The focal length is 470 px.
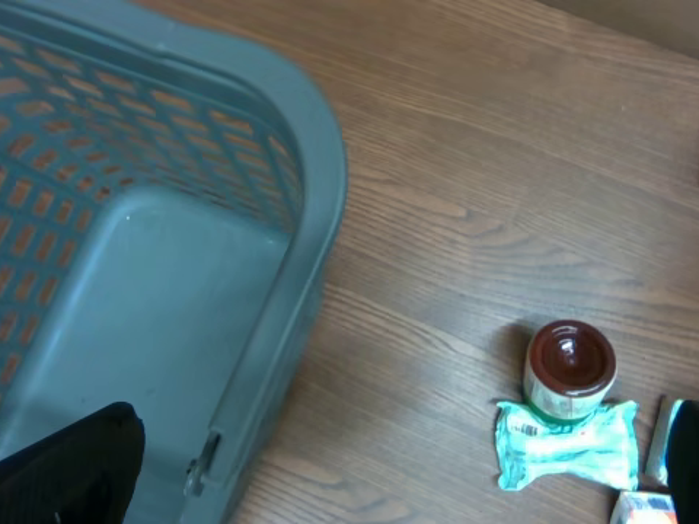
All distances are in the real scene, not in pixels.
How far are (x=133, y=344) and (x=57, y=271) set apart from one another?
0.093 m

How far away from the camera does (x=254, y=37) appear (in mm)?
533

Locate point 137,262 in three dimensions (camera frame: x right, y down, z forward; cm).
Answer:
(-20.0, 0.1, 46.9)

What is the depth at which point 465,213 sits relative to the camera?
1.545ft

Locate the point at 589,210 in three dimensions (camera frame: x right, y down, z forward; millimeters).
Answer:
(242, -52, 458)

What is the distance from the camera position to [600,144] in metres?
0.469

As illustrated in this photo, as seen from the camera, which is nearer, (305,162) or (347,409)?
(305,162)

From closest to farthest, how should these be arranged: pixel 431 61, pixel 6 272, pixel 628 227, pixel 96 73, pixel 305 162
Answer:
pixel 305 162, pixel 96 73, pixel 6 272, pixel 628 227, pixel 431 61

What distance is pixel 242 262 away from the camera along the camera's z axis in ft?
1.505

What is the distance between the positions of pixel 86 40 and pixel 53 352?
33.6 centimetres

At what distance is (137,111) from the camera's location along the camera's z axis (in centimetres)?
29.5

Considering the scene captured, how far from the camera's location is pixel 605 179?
46.2 cm

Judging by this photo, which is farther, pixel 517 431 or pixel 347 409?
pixel 347 409

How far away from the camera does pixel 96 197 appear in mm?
457

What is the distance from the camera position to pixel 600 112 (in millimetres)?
475

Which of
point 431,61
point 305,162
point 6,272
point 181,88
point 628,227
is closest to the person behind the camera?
point 305,162

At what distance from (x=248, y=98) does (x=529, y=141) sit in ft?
1.162

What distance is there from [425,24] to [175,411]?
18.52 inches

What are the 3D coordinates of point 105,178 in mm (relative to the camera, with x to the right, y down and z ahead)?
(-218, -75, 445)

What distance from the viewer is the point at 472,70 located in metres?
0.499

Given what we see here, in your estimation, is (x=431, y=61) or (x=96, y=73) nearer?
(x=96, y=73)

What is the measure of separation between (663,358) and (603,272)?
9.8 cm

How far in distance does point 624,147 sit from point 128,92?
451mm
